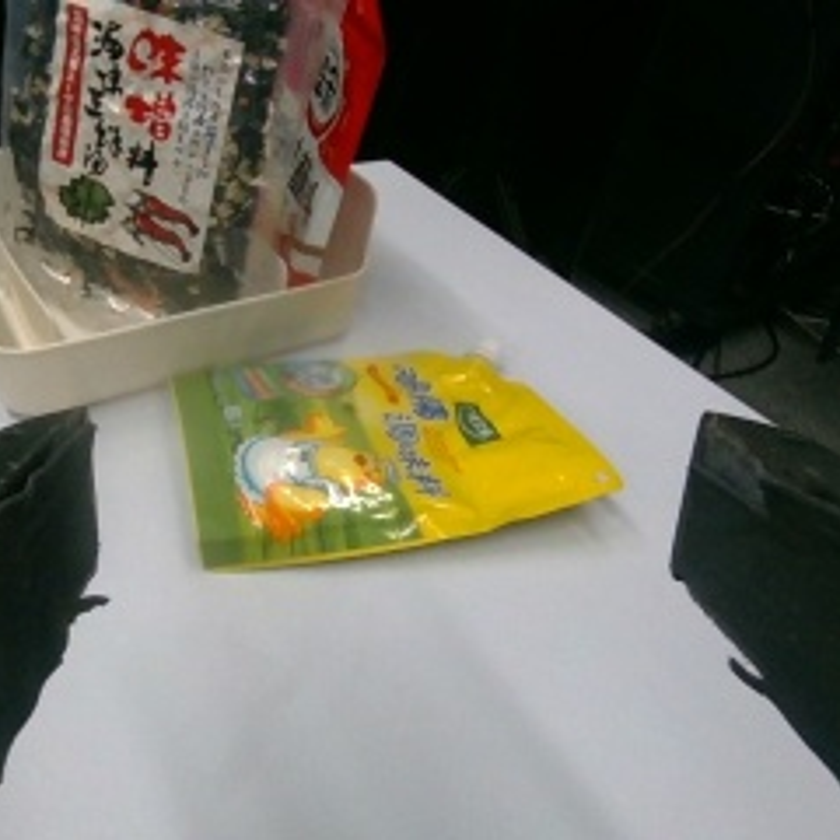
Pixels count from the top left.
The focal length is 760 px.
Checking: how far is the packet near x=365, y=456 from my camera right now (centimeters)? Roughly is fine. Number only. 37
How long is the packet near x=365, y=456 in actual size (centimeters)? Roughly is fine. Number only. 20
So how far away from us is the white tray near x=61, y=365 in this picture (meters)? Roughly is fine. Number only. 0.37
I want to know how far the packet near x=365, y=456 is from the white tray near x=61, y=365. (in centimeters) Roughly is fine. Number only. 16
